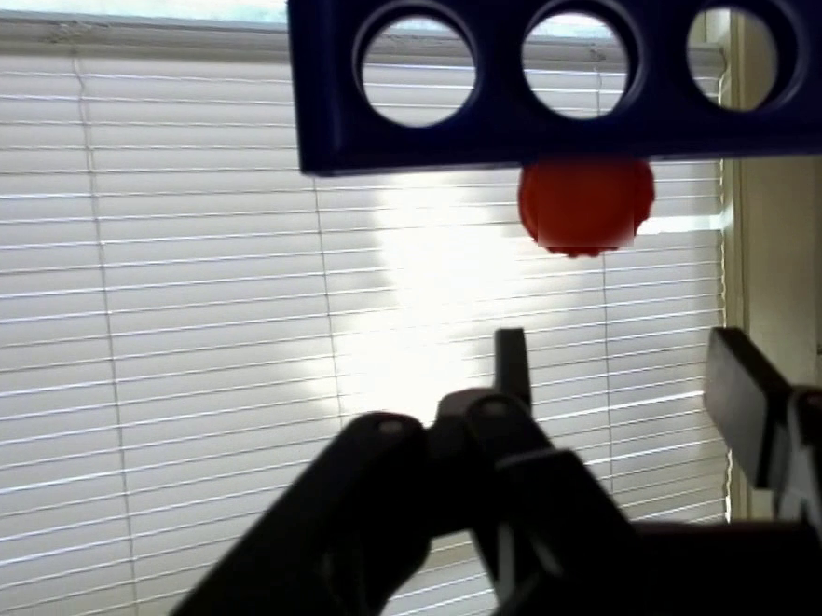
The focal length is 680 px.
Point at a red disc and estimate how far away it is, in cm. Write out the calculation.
Pixel: (587, 198)
Opposite edges: (519, 209), (651, 205)
Size in the image = sqrt((651 - 519)^2 + (209 - 205)^2) = 132 px
Real size ≈ 2.9 cm
Depth = focal length * real size / size in the image = 680 * 2.9 / 132 = 14.9 cm
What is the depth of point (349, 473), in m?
0.105
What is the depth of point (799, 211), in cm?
84.7
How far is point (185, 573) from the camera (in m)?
0.667
